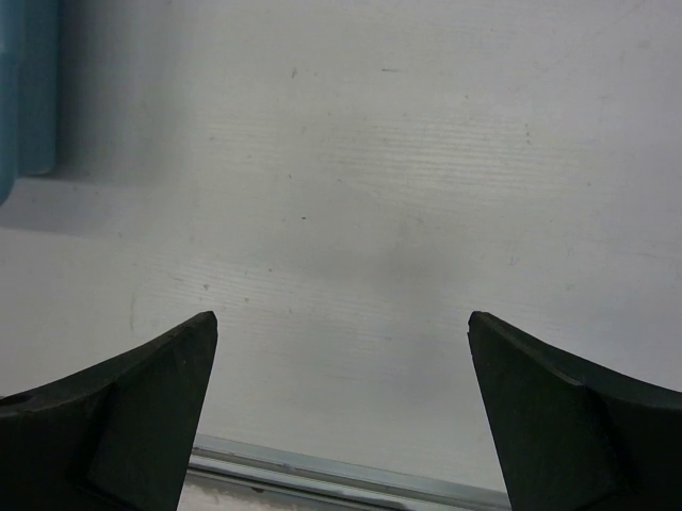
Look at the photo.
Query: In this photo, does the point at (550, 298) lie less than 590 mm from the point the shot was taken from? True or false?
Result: true
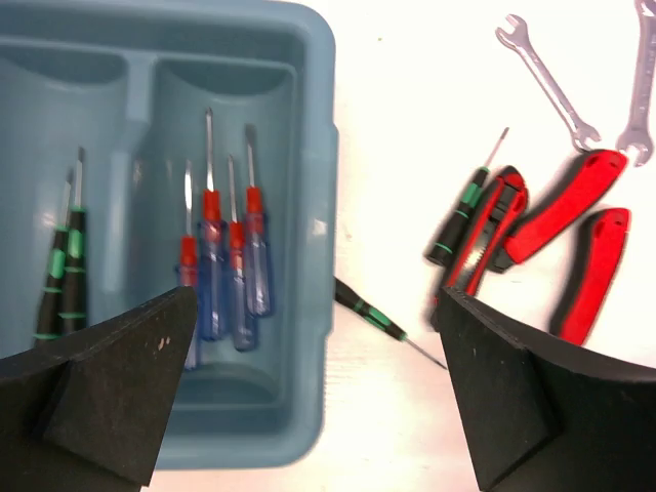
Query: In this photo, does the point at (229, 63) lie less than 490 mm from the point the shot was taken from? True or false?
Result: true
